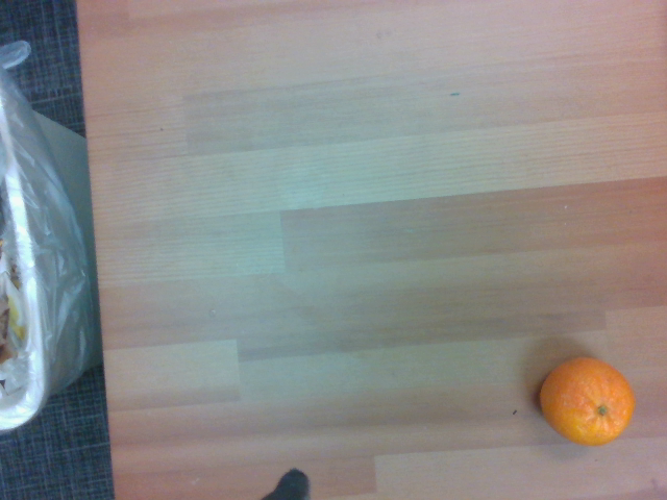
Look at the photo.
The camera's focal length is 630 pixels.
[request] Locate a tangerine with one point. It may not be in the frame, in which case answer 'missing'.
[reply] 587,400
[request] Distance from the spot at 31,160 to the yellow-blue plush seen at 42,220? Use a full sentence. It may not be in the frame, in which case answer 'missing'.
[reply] missing
